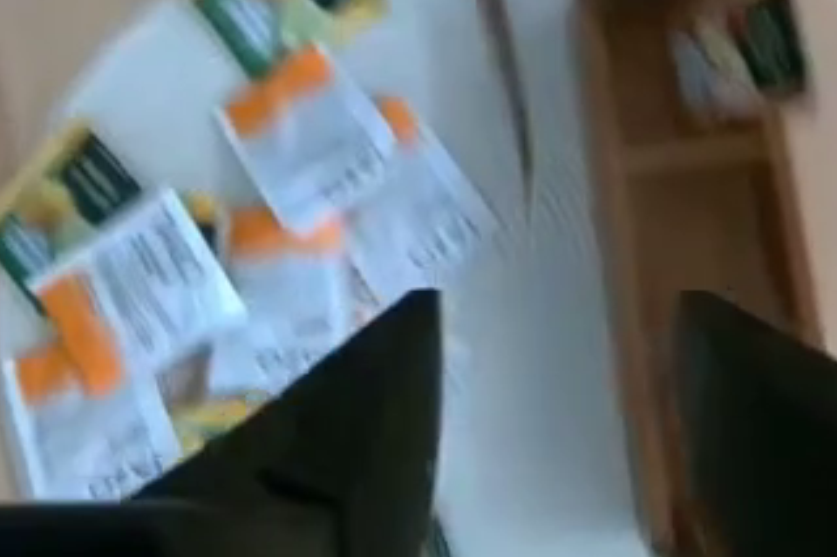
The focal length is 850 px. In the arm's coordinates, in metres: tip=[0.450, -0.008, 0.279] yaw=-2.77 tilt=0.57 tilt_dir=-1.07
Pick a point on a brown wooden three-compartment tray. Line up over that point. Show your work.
Brown wooden three-compartment tray: at (689, 202)
Where the gripper would land: (567, 347)
Offset right in the picture ≈ 0.056 m
Offset up in the picture ≈ 0.064 m
Picture right, in the arm's axes = (cos(yaw), sin(yaw)) = (cos(-2.77), sin(-2.77)) = (-0.932, -0.363)
Picture up, in the arm's axes = (-sin(yaw), cos(yaw)) = (0.363, -0.932)
Move = offset right · picture right + offset up · picture up = 0.056 · (-0.932, -0.363) + 0.064 · (0.363, -0.932) = (-0.029, -0.080) m
New position = tip + move = (0.450, -0.008) + (-0.029, -0.080) = (0.421, -0.088) m
Length of the move = √((-0.029)² + (-0.080)²) = 0.085 m
Lined up to begin with (within 0.02 m)? 0.085 ≥ 0.02, so no
